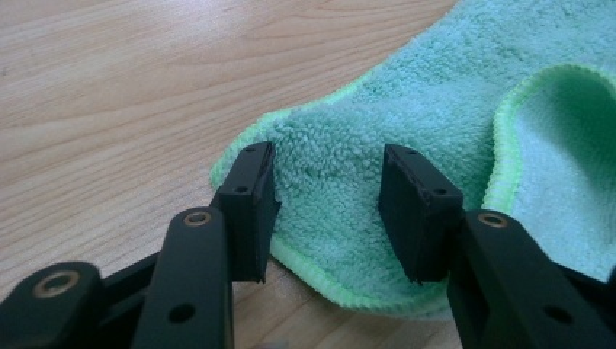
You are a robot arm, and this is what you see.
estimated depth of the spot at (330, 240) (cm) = 9.6
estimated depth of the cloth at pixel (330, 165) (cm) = 10.2
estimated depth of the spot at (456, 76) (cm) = 13.2
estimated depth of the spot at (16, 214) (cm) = 10.0
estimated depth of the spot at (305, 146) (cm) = 10.1
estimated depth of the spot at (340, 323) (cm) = 9.6
